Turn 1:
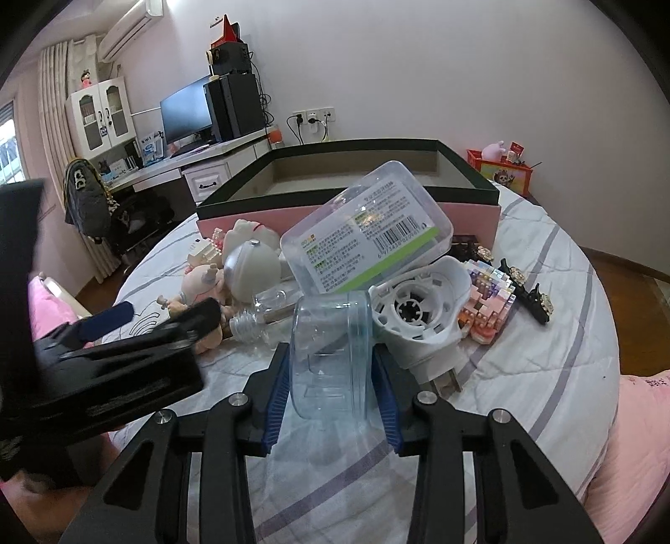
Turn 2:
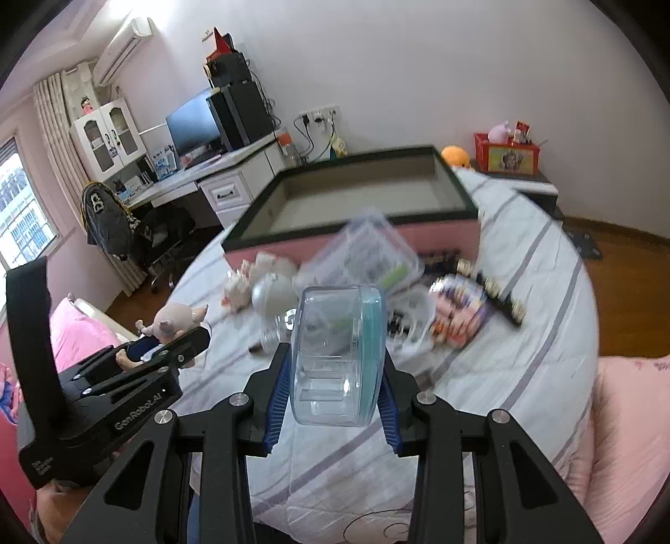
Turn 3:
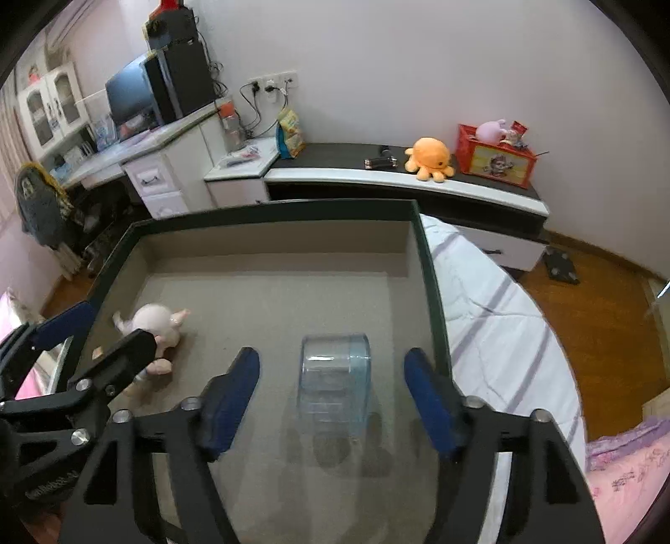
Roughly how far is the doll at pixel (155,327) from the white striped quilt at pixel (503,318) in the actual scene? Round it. 0.27 meters
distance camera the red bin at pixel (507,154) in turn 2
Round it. 0.90 meters
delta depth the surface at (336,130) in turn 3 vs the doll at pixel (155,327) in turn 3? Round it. 0.91 meters
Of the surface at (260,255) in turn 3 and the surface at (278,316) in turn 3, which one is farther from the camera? The surface at (260,255) in turn 3
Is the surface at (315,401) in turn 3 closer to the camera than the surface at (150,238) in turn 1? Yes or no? Yes
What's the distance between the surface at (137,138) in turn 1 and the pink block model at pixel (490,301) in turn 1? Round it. 2.72 meters
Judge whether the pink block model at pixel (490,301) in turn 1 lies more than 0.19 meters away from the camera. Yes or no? No
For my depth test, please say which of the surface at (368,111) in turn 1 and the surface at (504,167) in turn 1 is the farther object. The surface at (368,111) in turn 1
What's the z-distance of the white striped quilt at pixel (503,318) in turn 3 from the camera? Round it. 0.17 meters
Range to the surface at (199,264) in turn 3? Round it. 0.24 meters
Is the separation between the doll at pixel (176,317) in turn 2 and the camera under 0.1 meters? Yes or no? No
